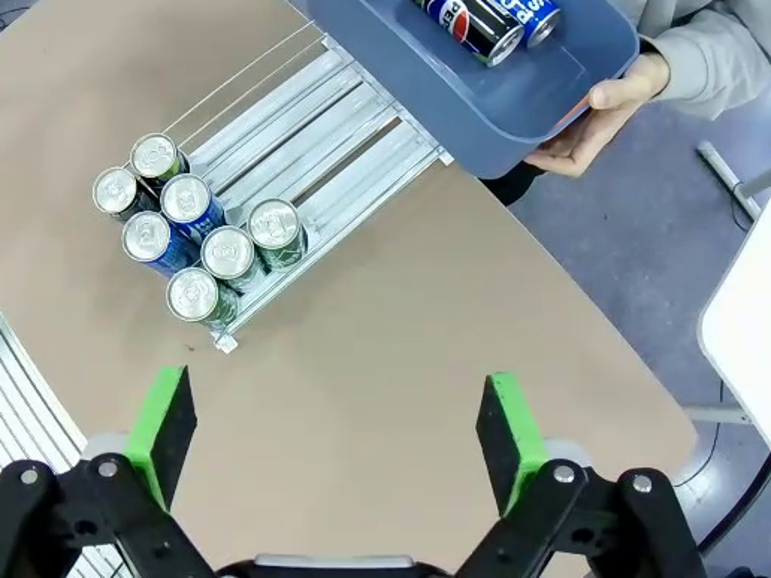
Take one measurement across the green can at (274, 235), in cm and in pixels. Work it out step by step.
Actual span: about 4.6 cm
Opposite edges: (258, 244), (300, 222)
Apparent span = sqrt((300 - 258)^2 + (244 - 222)^2) = 47 px
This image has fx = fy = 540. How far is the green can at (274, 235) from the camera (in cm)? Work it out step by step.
Distance from the camera = focal length * actual span / apparent span = 540 * 4.6 / 47 = 52.9 cm
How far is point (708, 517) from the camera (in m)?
1.343
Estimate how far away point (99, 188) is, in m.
0.547
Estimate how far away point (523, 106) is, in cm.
45.9
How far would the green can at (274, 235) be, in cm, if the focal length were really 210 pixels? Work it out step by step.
Distance from the camera = focal length * actual span / apparent span = 210 * 4.6 / 47 = 20.6 cm
